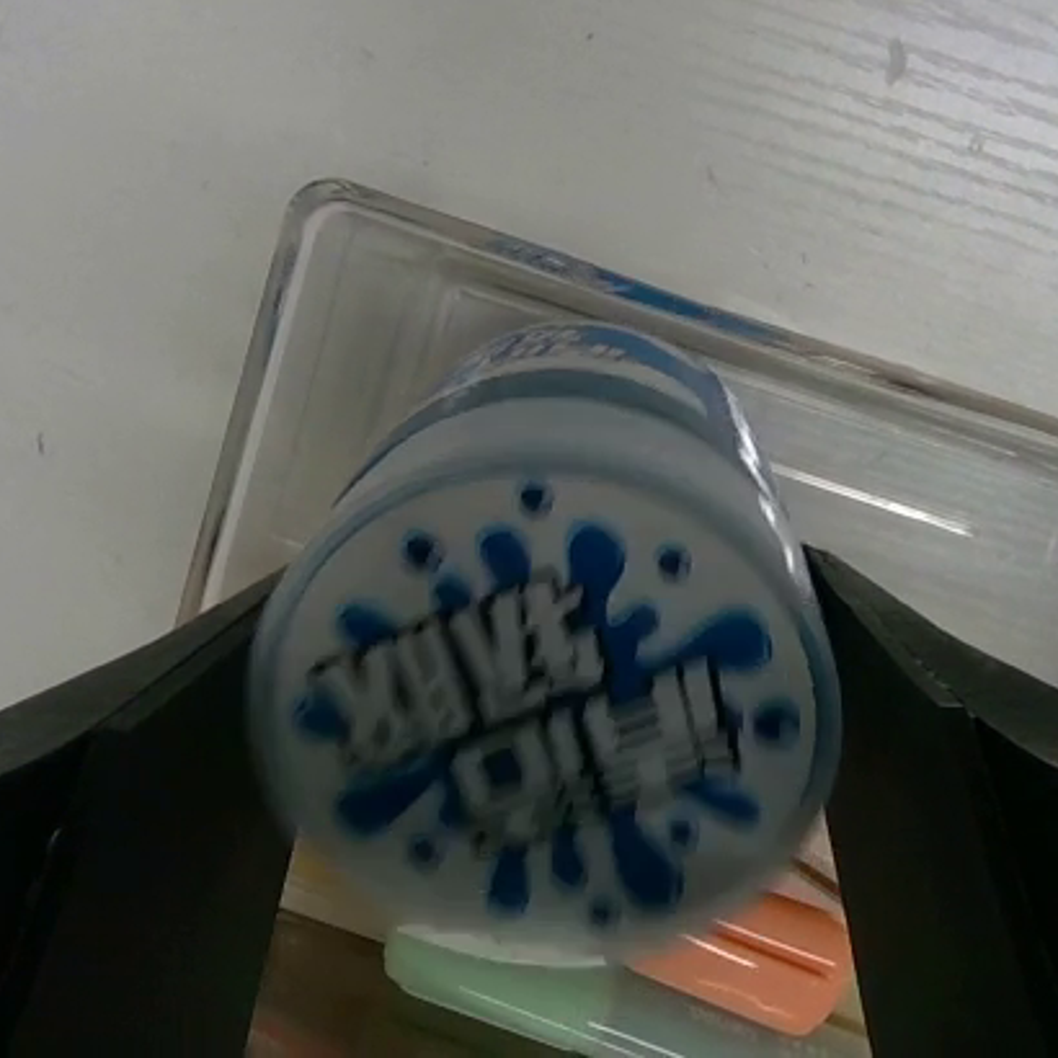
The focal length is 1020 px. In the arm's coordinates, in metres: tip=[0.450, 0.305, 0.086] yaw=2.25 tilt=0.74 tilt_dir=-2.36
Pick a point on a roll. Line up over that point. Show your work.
Roll: at (540, 708)
Spot straight below the gripper: (563, 578)
Gap right in the picture ≈ 0.005 m (measured in the arm's xy plane; from this camera angle, the point appears left of the landing spot)
Gap up in the picture ≈ 0.001 m
Picture right, in the arm's axes = (cos(yaw), sin(yaw)) = (cos(2.25), sin(2.25)) = (-0.628, 0.778)
Picture up, in the arm's axes = (-sin(yaw), cos(yaw)) = (-0.778, -0.628)
Move = gap right × picture right + gap up × picture up = 0.005 × (-0.628, 0.778) + 0.001 × (-0.778, -0.628) = (-0.004, 0.003) m
Goal = tip + move = (0.450, 0.305) + (-0.004, 0.003) = (0.446, 0.308) m
Length of the move = √((-0.004)² + 0.003²) = 0.005 m
Lined up before the move (within 0.02 m)? 0.005 < 0.02, so yes
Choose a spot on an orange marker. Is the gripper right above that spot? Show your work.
Orange marker: at (723, 979)
Spot straight below the gripper: (563, 578)
Gap right in the picture ≈ 0.025 m
Gap up in the picture ≈ -0.091 m
Picture right, in the arm's axes = (cos(yaw), sin(yaw)) = (cos(2.25), sin(2.25)) = (-0.628, 0.778)
Picture up, in the arm's axes = (-sin(yaw), cos(yaw)) = (-0.778, -0.628)
Move = gap right × picture right + gap up × picture up = 0.025 × (-0.628, 0.778) + (-0.091) × (-0.778, -0.628) = (0.055, 0.077) m
Goal = tip + move = (0.450, 0.305) + (0.055, 0.077) = (0.505, 0.382) m
Length of the move = √(0.055² + 0.077²) = 0.095 m
Lined up (within 0.02 m)? 0.095 ≥ 0.02, so no
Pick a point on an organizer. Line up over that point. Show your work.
Organizer: at (932, 517)
Spot straight below the gripper: (563, 578)
Gap right in the picture ≈ 0.063 m
Gap up in the picture ≈ -0.001 m
Picture right, in the arm's axes = (cos(yaw), sin(yaw)) = (cos(2.25), sin(2.25)) = (-0.628, 0.778)
Picture up, in the arm's axes = (-sin(yaw), cos(yaw)) = (-0.778, -0.628)
Move = gap right × picture right + gap up × picture up = 0.063 × (-0.628, 0.778) + (-0.001) × (-0.778, -0.628) = (-0.039, 0.050) m
Goal = tip + move = (0.450, 0.305) + (-0.039, 0.050) = (0.411, 0.355) m
Length of the move = √((-0.039)² + 0.050²) = 0.063 m
Lined up before the move (within 0.02 m)? 0.063 ≥ 0.02, so no
